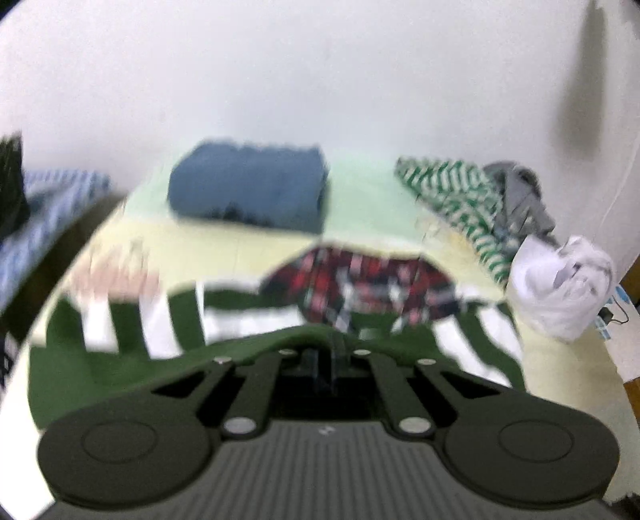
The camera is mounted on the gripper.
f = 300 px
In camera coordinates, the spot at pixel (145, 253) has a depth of twenty-eight centimetres.
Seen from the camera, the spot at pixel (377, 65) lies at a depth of forty-one centimetres.
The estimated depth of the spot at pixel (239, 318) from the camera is twenty-four centimetres.
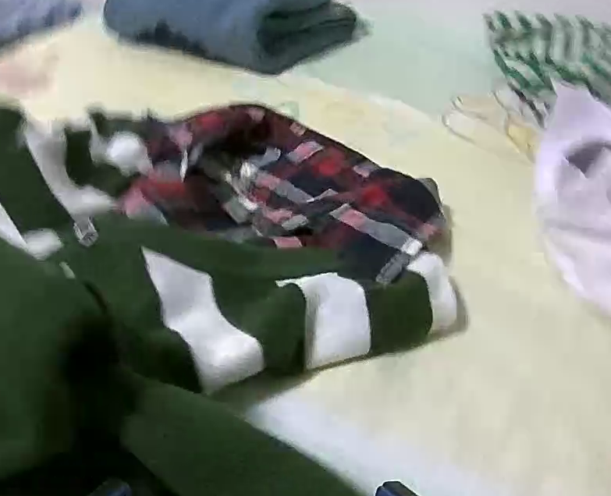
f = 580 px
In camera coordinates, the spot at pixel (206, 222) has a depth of thirty-one centimetres.
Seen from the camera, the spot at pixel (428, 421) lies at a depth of twenty-three centimetres.
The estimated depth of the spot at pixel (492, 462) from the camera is twenty-two centimetres.
